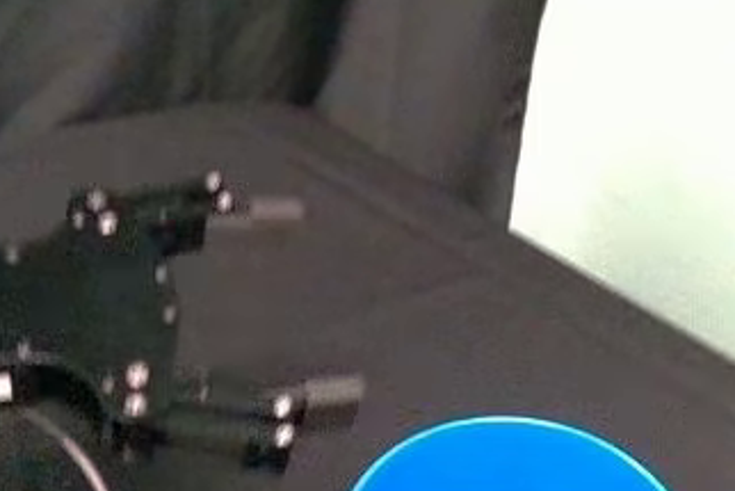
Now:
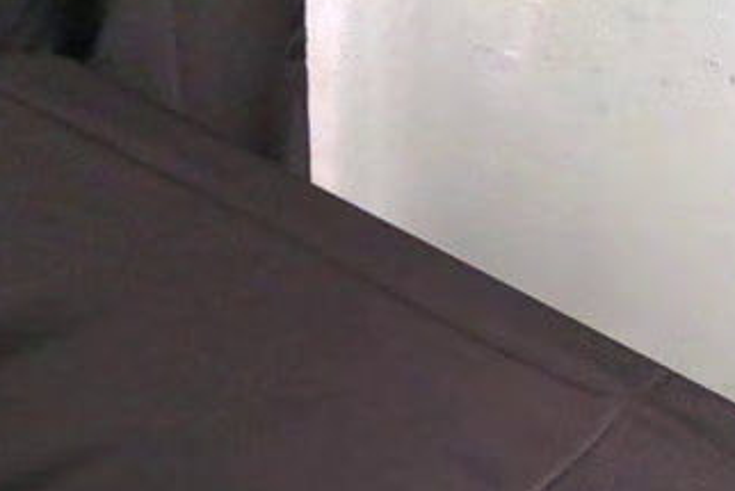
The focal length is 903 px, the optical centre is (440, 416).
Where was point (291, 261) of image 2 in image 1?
[540, 323]
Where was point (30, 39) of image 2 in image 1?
[269, 87]
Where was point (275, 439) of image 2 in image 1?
out of view
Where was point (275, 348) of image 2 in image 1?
[538, 406]
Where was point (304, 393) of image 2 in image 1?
hidden
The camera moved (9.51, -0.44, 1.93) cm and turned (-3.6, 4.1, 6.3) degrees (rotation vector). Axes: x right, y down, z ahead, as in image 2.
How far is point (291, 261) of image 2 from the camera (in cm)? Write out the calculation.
Same point in image 1: (540, 323)
Lens distortion: small
With the camera's turn undone = (540, 323) rotated by (3.6, -4.1, -6.3) degrees = (462, 259)
Parallax in x = 462 - 291 = 171 px
Pixels from centre = 462 - 440 = 22 px
Depth = (focal length * move right - pixels from centre * move ahead) / parallax = (903 * 9.51 - 22 * 1.93) / 171 = (8587.53 - 42.46) / 171 = 8545.07 / 171 = 50.0 cm
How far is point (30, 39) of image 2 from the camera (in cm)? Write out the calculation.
Same point in image 1: (269, 87)
Lens distortion: small
With the camera's turn undone = (269, 87) rotated by (3.6, -4.1, -6.3) degrees = (156, 40)
Parallax in x = 156 - 30 = 126 px
Pixels from centre = 156 - 440 = -284 px
Depth = (focal length * move right - pixels from centre * move ahead) / parallax = (903 * 9.51 - (-284) * 1.93) / 126 = (8587.53 - (-548.12)) / 126 = 9135.65 / 126 = 72.5 cm
